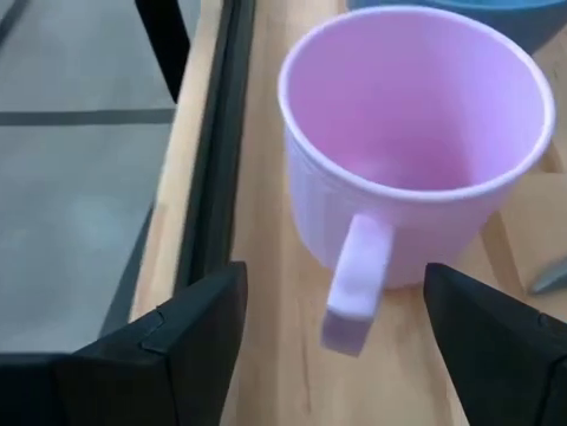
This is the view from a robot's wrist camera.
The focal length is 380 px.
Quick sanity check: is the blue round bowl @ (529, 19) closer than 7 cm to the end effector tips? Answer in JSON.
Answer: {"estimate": false}
